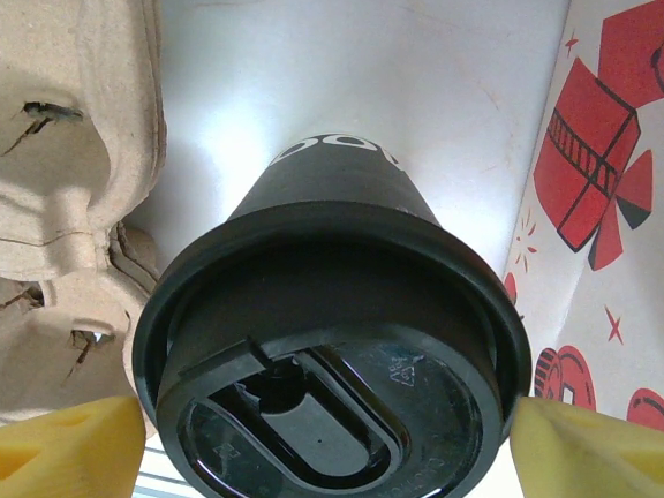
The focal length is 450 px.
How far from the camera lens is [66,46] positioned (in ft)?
0.500

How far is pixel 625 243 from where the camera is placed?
121 millimetres

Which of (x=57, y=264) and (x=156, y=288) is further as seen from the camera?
(x=57, y=264)

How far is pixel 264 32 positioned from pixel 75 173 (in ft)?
0.270

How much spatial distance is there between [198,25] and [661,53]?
0.463 ft

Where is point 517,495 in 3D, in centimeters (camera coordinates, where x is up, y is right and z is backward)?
(-16.4, 12.3, -29.9)

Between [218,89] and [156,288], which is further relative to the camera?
[218,89]

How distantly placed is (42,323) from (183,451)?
166 millimetres

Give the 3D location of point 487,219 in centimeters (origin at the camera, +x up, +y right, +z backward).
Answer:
(1.3, 6.8, -20.0)

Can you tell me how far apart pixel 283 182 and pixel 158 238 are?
0.111 meters

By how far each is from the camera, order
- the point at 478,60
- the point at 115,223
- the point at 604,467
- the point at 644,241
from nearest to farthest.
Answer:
the point at 604,467, the point at 644,241, the point at 115,223, the point at 478,60

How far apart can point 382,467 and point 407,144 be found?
5.03 inches

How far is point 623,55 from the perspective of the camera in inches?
4.87

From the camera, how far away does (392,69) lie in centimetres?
17.0

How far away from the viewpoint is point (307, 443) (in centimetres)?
8.7

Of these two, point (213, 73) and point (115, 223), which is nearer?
point (115, 223)

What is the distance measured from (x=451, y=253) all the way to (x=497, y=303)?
15 mm

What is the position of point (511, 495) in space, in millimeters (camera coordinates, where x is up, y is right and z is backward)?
(-165, 120, -300)

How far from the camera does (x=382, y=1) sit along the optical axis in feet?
0.520

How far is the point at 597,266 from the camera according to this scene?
0.135m

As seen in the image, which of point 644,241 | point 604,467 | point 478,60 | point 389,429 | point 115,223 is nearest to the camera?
point 604,467

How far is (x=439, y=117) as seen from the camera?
178 millimetres

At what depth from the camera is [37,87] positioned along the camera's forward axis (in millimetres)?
160
